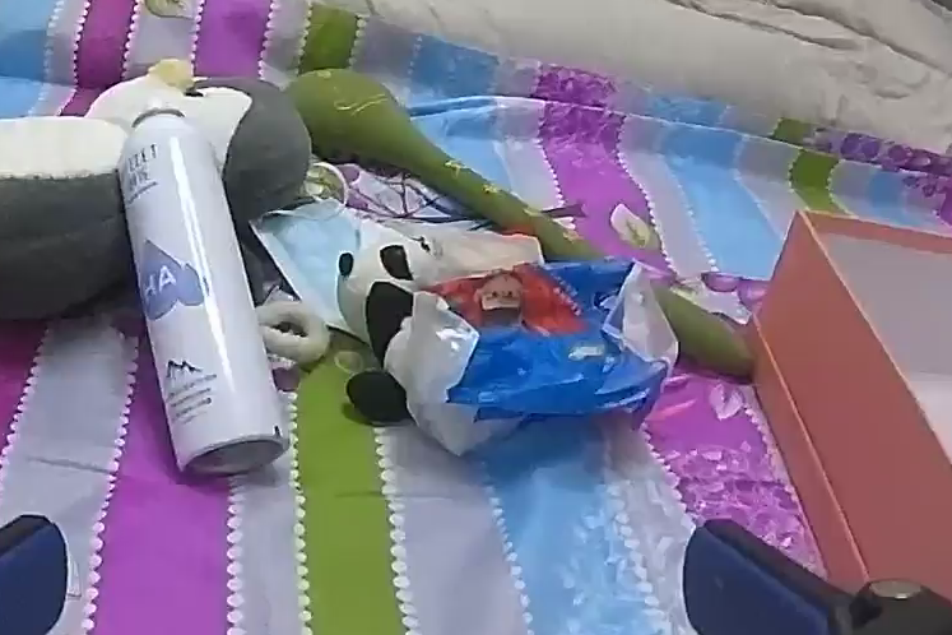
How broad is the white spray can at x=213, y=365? 6.0 centimeters.
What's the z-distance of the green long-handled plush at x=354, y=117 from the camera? 80.0 centimeters.
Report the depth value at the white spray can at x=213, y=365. 50.0 centimeters.
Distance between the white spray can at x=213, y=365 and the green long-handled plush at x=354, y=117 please 36.1 centimeters.
